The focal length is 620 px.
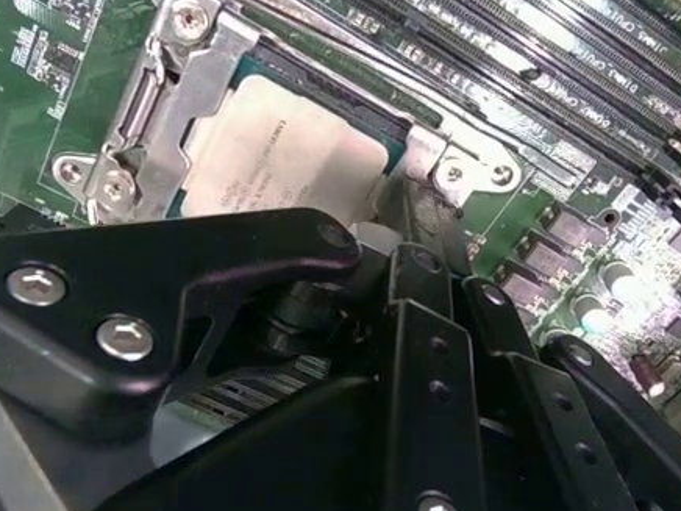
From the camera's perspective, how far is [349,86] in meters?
0.145

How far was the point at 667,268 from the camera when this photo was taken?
16.8 cm

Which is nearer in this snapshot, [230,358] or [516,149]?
[230,358]

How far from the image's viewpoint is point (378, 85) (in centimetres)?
14.6

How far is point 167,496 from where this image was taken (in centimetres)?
6.3

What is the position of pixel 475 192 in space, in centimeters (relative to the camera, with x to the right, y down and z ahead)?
(3.5, -1.6, 16.0)

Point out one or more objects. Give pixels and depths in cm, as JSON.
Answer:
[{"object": "cpu", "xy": [278, 161], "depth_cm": 15.0}]

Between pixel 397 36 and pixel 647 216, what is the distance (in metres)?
0.082

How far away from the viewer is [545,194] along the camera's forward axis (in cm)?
15.9

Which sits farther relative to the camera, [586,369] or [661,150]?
[661,150]

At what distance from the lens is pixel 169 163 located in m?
0.153

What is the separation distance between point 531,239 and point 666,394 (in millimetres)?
75

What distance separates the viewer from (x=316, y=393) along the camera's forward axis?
0.086 metres

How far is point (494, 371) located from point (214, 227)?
0.053 metres

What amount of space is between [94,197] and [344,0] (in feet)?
0.263

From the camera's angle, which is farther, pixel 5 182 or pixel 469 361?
pixel 5 182

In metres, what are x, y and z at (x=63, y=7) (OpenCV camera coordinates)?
(-0.063, -0.057, 0.144)

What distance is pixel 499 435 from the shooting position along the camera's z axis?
94 millimetres
